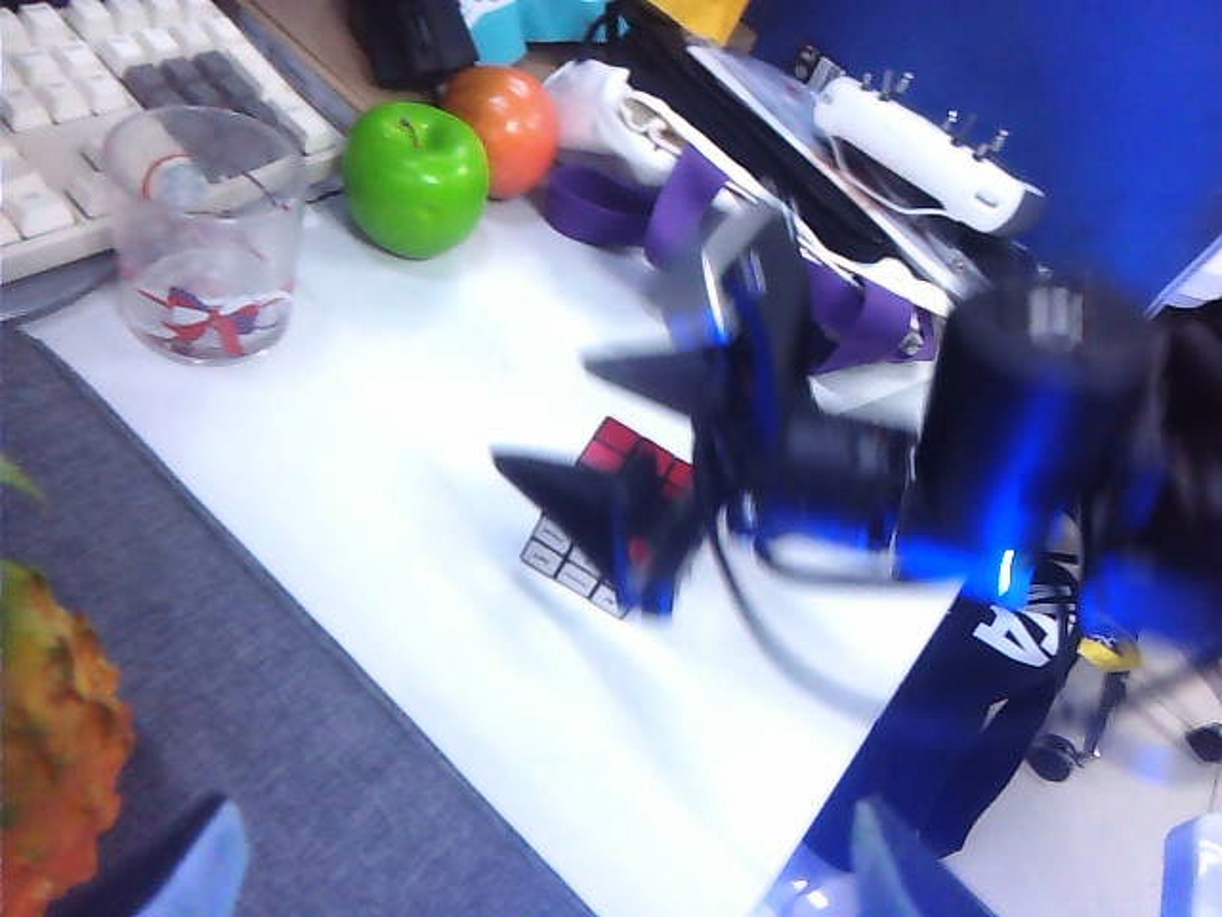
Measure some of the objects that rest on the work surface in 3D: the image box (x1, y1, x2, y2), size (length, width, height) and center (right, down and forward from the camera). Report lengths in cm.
1. clear plastic cup: [103, 105, 306, 363], [8.0, 7.5, 8.7], [-18.5, -9.9, 40.4] cm

